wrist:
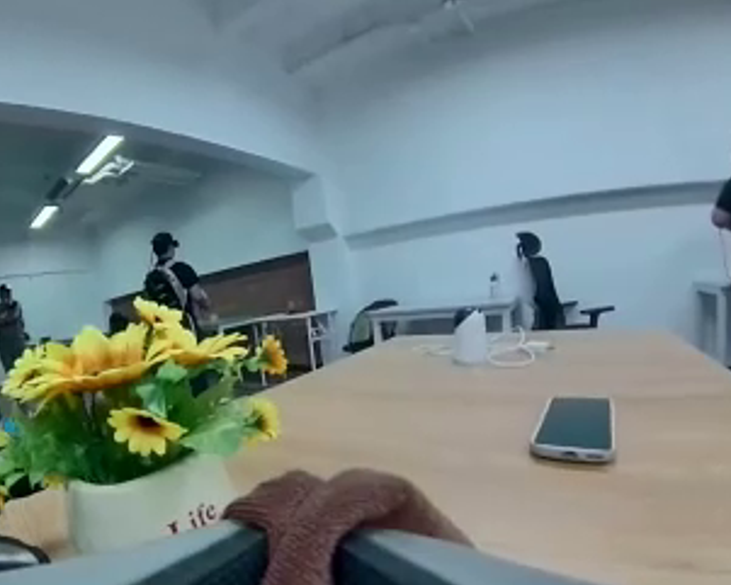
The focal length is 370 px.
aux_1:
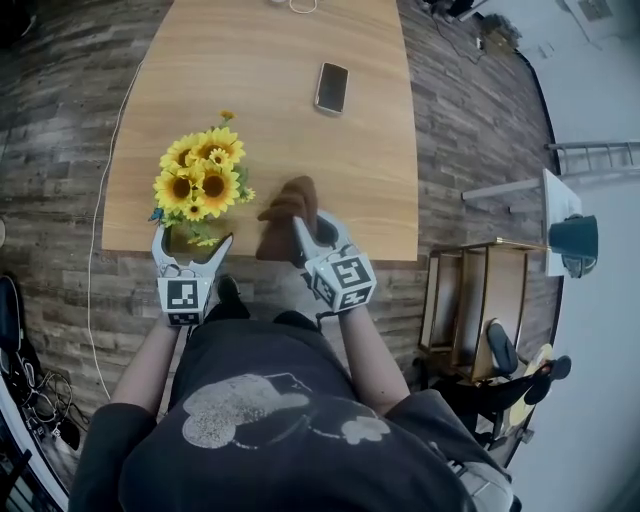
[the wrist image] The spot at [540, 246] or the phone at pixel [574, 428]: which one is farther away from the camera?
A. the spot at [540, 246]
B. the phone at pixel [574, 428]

A. the spot at [540, 246]

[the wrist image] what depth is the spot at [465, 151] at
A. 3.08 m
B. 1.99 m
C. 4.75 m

A. 3.08 m

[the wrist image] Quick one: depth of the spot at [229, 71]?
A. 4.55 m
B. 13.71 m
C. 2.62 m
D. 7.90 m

C. 2.62 m

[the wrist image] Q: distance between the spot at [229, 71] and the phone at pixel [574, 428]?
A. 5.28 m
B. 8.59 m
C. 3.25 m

C. 3.25 m

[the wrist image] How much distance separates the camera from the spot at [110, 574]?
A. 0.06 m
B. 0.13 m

A. 0.06 m

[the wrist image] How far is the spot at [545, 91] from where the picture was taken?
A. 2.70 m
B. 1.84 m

A. 2.70 m

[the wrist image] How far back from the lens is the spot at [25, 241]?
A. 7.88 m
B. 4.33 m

B. 4.33 m

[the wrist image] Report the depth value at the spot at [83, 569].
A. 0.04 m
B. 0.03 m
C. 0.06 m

C. 0.06 m

